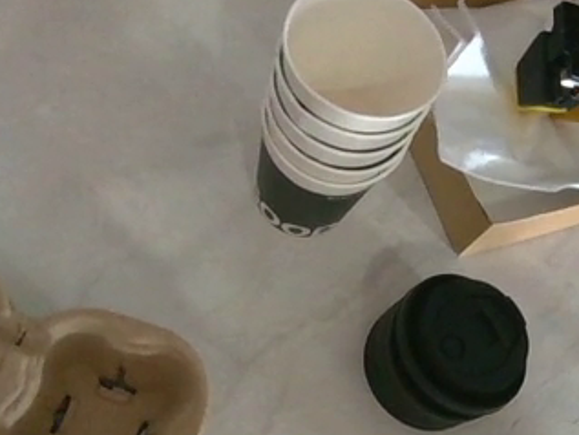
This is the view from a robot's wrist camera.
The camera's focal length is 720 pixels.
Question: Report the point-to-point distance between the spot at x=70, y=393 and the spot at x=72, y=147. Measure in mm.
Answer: 178mm

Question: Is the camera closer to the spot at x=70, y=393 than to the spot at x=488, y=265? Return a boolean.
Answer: true

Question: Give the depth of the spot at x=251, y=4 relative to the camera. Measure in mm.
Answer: 590mm

